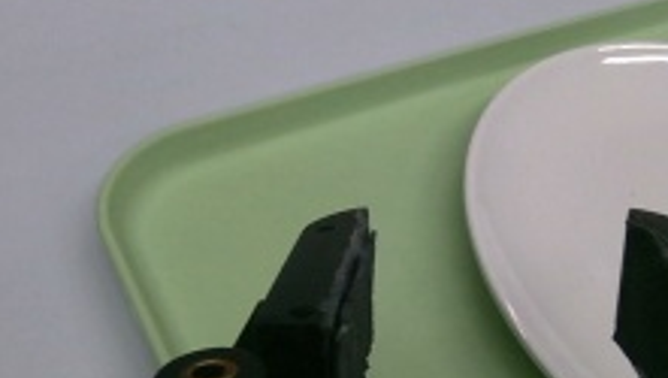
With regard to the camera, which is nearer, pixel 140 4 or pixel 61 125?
pixel 61 125

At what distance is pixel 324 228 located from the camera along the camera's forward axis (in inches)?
3.88

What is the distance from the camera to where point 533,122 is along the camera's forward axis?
248 millimetres

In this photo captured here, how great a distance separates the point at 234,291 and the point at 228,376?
12.9 cm

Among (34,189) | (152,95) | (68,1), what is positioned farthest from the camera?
(68,1)

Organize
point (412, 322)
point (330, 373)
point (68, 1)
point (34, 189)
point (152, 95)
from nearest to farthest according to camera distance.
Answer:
1. point (330, 373)
2. point (412, 322)
3. point (34, 189)
4. point (152, 95)
5. point (68, 1)

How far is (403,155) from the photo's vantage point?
0.24 metres

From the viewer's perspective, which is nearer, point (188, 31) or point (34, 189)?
point (34, 189)

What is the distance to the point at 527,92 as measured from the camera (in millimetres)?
251

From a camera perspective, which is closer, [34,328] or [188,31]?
[34,328]

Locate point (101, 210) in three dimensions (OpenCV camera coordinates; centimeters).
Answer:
(-6.6, 0.7, 20.2)

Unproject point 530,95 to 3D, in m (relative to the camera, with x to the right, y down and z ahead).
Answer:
(0.077, -0.037, 0.252)

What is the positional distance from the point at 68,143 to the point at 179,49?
0.208ft

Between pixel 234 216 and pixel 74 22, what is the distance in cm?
12.8

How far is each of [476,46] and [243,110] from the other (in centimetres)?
9.9

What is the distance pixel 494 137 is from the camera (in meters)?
0.23

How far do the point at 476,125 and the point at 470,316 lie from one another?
0.287 ft

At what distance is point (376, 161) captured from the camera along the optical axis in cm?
23.6

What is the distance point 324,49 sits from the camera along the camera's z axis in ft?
0.94

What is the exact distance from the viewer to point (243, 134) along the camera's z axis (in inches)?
9.27

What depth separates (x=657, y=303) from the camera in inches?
3.31

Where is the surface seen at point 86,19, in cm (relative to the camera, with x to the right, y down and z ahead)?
(-10.0, -6.9, 29.2)

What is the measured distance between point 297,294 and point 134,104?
0.20 m
